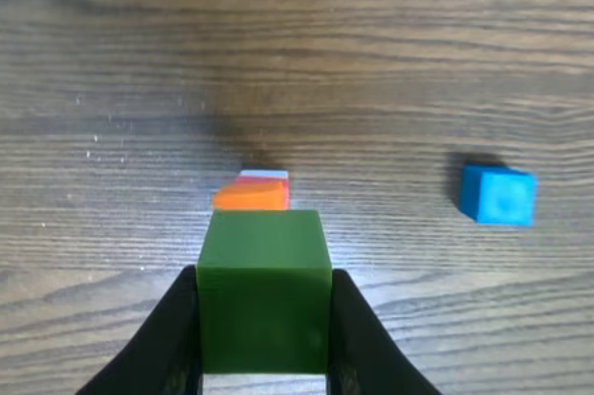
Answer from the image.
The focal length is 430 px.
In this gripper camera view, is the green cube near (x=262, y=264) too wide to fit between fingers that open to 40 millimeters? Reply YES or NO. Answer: NO
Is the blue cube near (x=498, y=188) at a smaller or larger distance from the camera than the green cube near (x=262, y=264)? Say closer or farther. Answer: farther
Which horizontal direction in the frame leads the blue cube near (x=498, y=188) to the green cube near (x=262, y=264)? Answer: left
